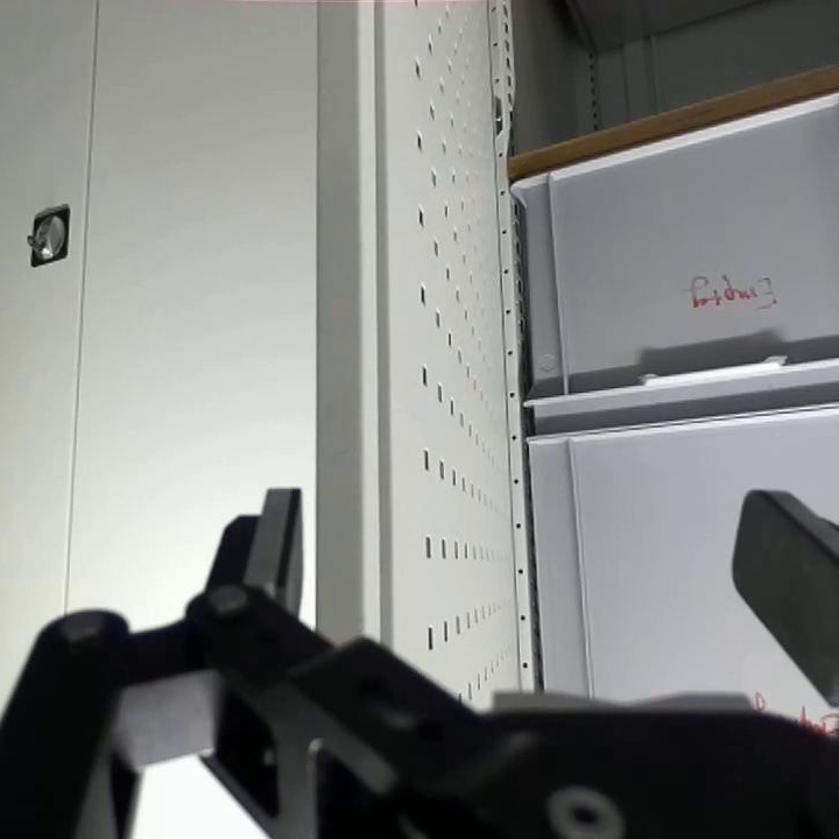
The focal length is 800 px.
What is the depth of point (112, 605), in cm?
113.1
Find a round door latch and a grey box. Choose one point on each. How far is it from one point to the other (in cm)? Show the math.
Round door latch: at (51, 223), depth: about 131.6 cm
Grey box: at (725, 248), depth: about 81.9 cm
Gap in the image plane: about 89.5 cm
Depth gap = 131.6 - 81.9 = 49.7 cm
Total distance = sqrt(gap in the image plane^2 + depth gap^2) = sqrt(89.5^2 + 49.7^2) = 102.4 cm
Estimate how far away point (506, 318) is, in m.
0.92
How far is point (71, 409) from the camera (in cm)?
123.0
